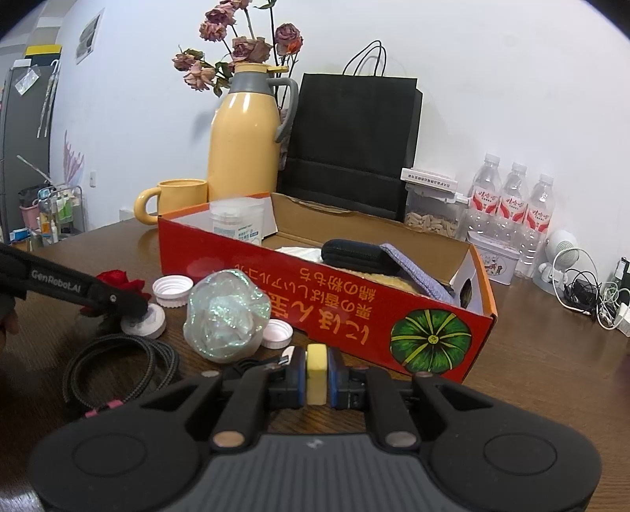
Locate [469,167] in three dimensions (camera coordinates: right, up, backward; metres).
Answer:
(0.322, 0.246, -0.523)

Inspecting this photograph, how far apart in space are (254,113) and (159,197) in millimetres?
222

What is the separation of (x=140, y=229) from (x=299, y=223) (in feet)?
0.92

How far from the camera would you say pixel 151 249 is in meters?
0.37

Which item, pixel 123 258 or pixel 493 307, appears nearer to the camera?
pixel 493 307

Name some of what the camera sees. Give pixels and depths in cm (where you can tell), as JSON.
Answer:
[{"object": "small pale yellow block", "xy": [316, 373], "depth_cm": 10.9}, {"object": "crumpled iridescent plastic ball", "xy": [226, 315], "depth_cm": 17.8}, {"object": "coiled braided cable", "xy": [117, 362]}, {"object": "red cardboard box", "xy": [315, 283], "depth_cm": 21.7}]

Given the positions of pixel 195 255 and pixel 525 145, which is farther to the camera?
pixel 525 145

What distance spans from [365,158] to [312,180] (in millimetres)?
121

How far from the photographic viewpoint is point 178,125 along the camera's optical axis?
816mm

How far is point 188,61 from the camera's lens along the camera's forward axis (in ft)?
1.71

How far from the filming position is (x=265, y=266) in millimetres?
230

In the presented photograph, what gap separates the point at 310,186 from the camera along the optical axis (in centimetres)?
58.1

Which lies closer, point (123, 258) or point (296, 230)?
point (123, 258)

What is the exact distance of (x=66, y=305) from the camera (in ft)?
0.72

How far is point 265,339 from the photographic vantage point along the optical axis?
221 mm

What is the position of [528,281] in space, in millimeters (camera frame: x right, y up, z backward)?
(442, 5, -496)

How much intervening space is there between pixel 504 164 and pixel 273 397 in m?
0.64

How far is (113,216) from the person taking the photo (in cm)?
116.3
